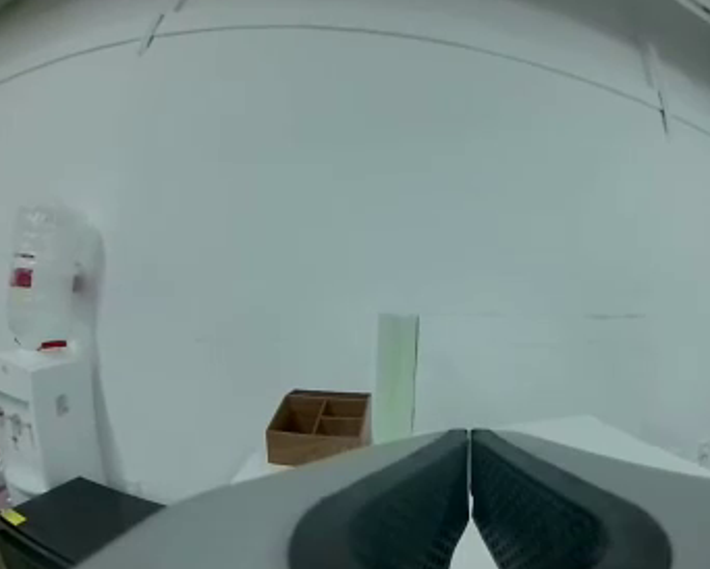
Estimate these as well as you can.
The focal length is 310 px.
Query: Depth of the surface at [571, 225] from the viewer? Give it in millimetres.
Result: Approximately 938 millimetres.
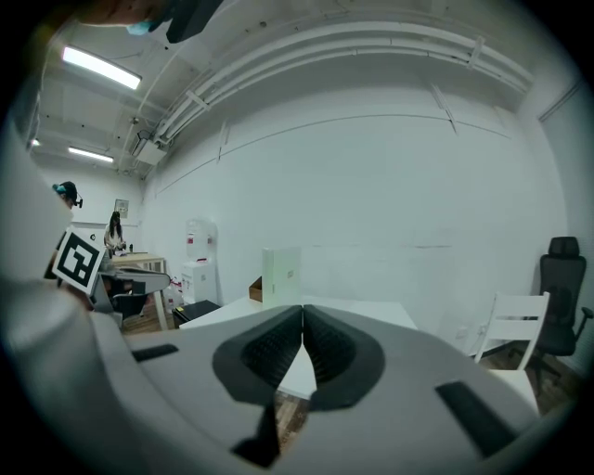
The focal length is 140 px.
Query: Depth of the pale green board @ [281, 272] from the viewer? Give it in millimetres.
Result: Approximately 562 millimetres.
